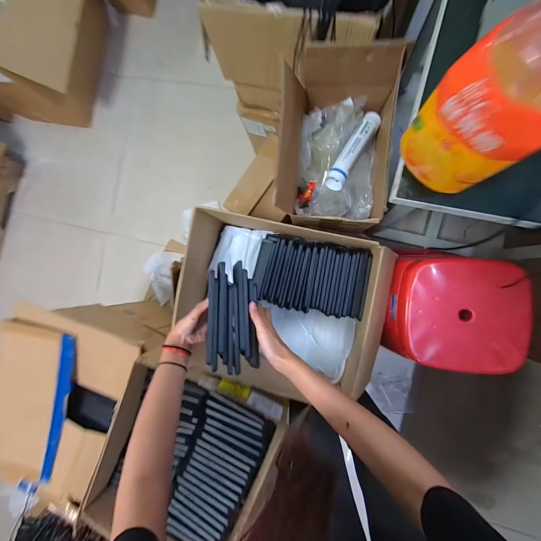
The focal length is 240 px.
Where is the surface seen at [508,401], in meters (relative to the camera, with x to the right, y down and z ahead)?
(0.977, 0.536, 0.993)

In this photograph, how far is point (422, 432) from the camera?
1184mm

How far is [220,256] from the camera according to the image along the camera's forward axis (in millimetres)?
748

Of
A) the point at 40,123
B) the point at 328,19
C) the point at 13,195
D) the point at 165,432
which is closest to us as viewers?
the point at 165,432

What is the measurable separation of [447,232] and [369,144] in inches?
22.99

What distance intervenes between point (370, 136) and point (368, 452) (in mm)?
671

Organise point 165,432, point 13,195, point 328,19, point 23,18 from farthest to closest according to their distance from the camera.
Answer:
point 13,195 > point 23,18 > point 328,19 > point 165,432

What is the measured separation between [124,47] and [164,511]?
176.3 centimetres

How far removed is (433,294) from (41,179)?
6.077 ft

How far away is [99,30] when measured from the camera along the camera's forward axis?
1125mm

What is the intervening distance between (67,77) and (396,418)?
77.17 inches

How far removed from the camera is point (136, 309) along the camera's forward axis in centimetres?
99.6

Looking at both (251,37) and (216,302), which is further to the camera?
(251,37)

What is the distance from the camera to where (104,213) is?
1259 millimetres

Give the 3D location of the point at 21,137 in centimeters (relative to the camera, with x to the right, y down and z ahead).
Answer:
(-134.7, -71.8, 131.0)

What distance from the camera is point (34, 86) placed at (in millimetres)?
988

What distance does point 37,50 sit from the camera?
3.023ft

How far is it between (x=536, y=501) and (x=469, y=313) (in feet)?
3.515

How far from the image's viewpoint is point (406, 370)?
3.306 feet

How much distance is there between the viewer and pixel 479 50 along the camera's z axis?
17.8 cm

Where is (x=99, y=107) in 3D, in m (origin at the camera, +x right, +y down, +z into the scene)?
(-0.863, -0.822, 1.219)

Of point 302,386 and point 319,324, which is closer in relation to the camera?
point 302,386

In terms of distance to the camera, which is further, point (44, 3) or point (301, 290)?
point (44, 3)
